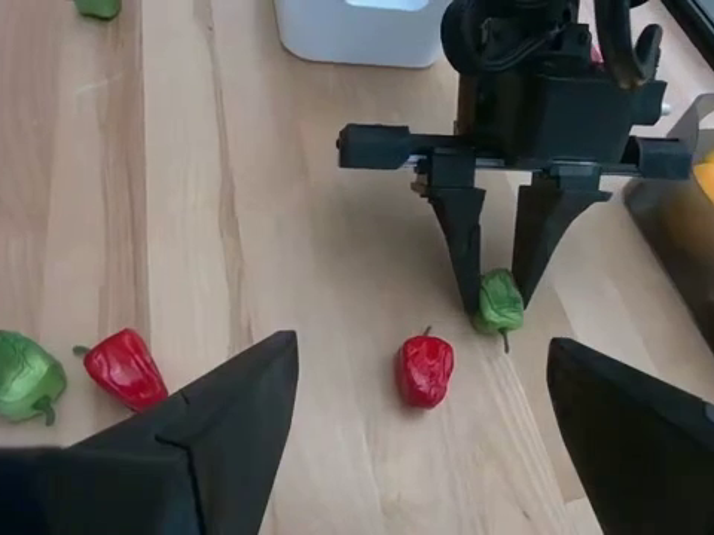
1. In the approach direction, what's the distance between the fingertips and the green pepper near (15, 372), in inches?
2.7 inches.
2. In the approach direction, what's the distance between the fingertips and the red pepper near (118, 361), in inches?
3.1 inches.
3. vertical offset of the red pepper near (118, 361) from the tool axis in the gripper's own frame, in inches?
Down 2.0 inches.
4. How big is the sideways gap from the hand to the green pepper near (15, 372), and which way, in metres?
Left 0.158 metres.
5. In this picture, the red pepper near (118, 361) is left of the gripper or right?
Left.
